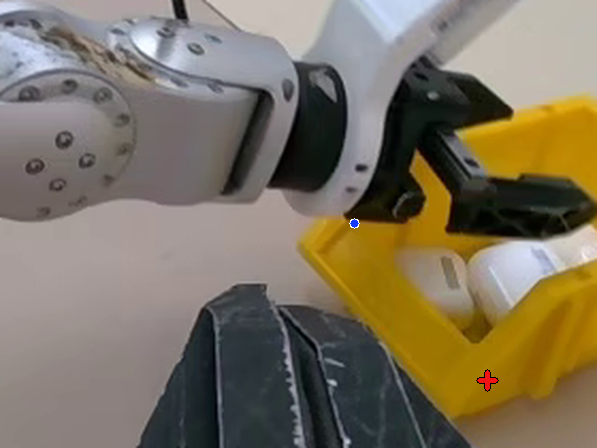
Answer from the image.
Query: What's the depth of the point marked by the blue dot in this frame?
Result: 40.2 cm.
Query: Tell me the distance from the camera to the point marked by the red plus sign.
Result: 35.3 cm.
